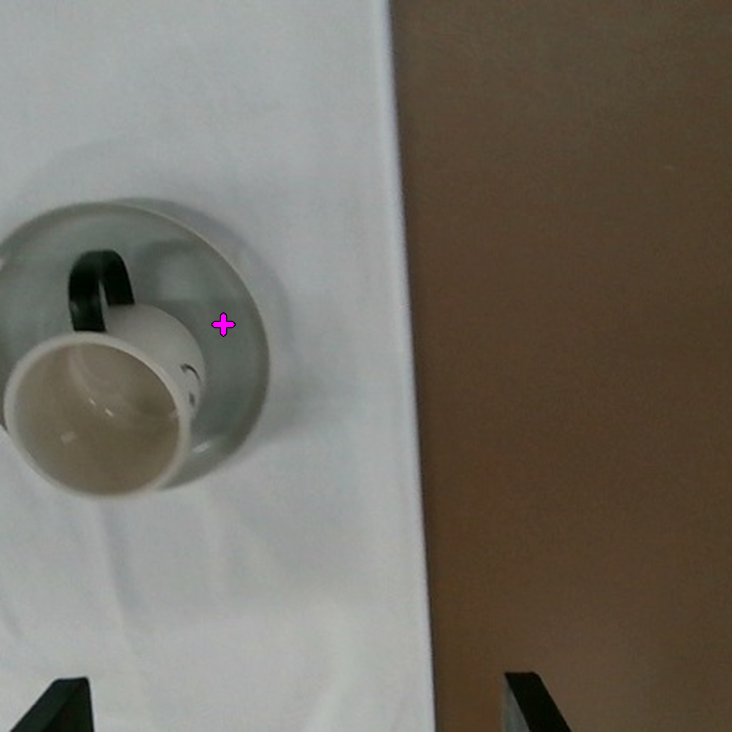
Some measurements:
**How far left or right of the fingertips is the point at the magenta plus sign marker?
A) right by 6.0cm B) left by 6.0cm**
B

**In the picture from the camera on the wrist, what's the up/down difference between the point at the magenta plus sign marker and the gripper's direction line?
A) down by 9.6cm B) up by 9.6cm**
B

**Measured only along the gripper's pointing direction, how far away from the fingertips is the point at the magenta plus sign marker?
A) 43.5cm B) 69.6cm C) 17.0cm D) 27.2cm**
D

